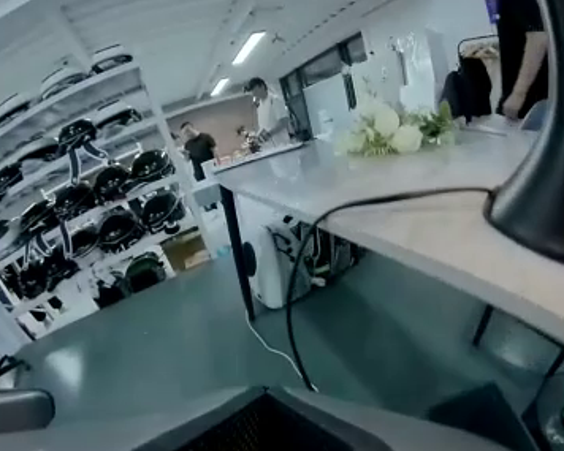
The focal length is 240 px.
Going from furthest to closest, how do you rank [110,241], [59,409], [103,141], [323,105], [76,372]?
1. [323,105]
2. [110,241]
3. [103,141]
4. [76,372]
5. [59,409]

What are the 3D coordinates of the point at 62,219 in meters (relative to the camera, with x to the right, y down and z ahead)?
(-1.546, -0.112, 1.346)

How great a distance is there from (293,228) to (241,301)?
52.2cm

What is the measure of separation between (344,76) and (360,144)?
15.710 ft

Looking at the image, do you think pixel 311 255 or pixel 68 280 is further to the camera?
pixel 68 280

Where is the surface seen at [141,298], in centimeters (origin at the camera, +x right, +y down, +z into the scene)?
(-107.2, 52.7, 159.6)

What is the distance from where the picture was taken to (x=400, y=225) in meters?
0.128

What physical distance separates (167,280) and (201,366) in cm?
104.8

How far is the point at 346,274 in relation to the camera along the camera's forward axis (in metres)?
1.284

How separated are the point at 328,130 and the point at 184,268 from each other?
12.622 ft

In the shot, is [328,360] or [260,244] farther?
[260,244]

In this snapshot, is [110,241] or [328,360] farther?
[110,241]

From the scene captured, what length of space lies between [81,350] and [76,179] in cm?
112.9

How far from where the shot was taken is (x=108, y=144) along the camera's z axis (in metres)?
1.417

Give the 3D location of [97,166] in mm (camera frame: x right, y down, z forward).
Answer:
(-1397, -506, 1575)

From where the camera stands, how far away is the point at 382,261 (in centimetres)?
131.3

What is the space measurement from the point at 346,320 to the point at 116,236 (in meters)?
1.670

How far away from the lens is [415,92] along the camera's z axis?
262.3 centimetres

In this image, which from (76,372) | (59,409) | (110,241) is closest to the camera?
(59,409)

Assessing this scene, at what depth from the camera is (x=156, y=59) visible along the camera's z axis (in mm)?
3147

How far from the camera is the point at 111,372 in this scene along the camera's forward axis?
0.937m

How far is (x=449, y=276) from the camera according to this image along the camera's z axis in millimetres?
89

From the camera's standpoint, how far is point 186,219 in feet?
5.952
